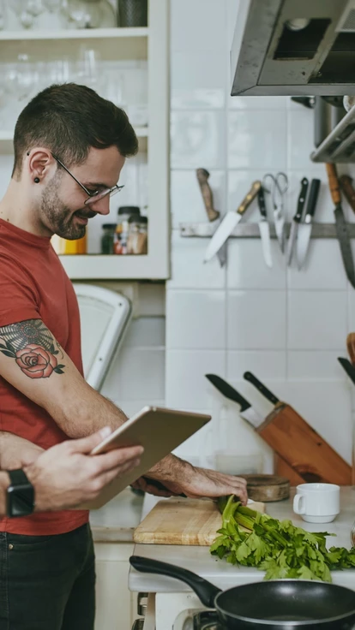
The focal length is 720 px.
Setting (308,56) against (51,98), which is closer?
(308,56)

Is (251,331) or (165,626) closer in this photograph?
(165,626)

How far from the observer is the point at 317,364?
203cm

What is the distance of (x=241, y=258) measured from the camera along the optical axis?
2035mm

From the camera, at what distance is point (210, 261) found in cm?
204

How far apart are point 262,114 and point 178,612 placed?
1.42m

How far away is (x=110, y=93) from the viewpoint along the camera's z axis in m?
2.07

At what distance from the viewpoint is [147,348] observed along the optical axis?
2.19 meters

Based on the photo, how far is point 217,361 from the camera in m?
2.04

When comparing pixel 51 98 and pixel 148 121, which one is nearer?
pixel 51 98

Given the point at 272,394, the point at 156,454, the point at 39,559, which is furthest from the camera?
the point at 272,394

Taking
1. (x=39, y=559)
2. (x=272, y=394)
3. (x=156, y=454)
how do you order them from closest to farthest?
(x=156, y=454) < (x=39, y=559) < (x=272, y=394)

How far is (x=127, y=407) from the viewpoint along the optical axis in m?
2.17

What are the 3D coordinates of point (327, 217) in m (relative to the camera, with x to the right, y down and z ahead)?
(0.42, -0.27, 2.02)

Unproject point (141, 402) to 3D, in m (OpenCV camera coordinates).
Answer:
(-0.11, 0.27, 2.17)

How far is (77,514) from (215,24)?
55.8 inches

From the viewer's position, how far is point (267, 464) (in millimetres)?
1995

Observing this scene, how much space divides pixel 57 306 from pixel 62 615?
558mm

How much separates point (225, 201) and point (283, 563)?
121cm

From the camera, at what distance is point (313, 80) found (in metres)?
1.11

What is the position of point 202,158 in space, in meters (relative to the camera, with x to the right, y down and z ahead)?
(0.07, -0.45, 2.05)

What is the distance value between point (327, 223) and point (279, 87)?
918mm

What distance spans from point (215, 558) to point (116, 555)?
1.86 feet
